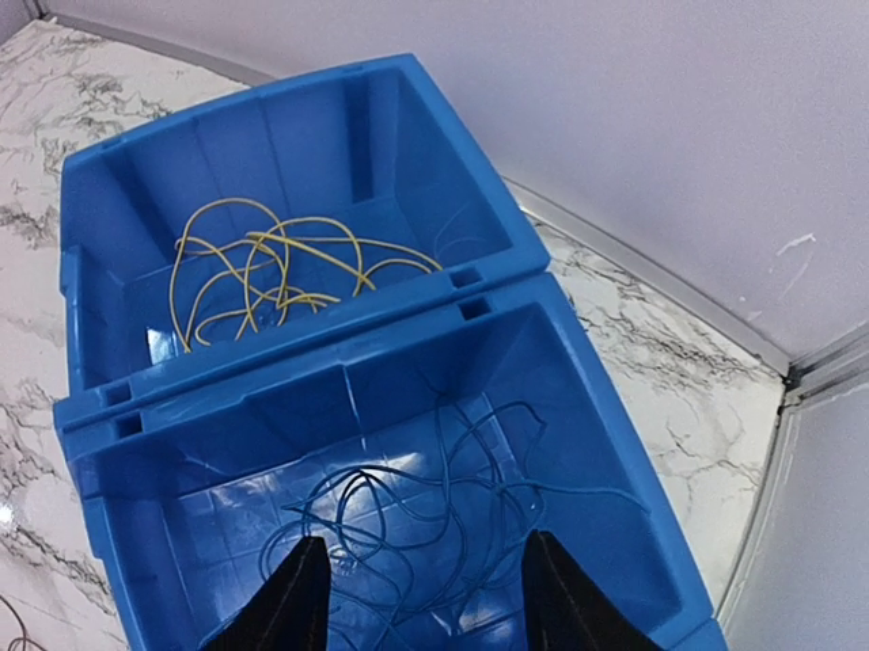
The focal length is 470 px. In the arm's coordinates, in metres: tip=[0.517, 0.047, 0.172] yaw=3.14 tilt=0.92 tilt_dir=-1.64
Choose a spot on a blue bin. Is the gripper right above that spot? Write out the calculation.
Blue bin: pixel (185, 478)
Spot straight below the gripper: (400, 547)
Error right in the image ≈ -0.108 m
Error up in the image ≈ 0.028 m
Image right, in the arm's axes = (cos(yaw), sin(yaw)) = (cos(3.14), sin(3.14)) = (-1.000, 0.002)
Image up, in the arm's axes = (-sin(yaw), cos(yaw)) = (-0.002, -1.000)
Move = error right * image right + error up * image up = -0.108 * (-1.000, 0.002) + 0.028 * (-0.002, -1.000) = (0.108, -0.028) m
New position = tip + move = (0.517, 0.047) + (0.108, -0.028) = (0.625, 0.019) m
Length of the move = sqrt(0.108^2 + (-0.028)^2) = 0.112 m
Lined up (within 0.02 m)? 0.112 >= 0.02, so no
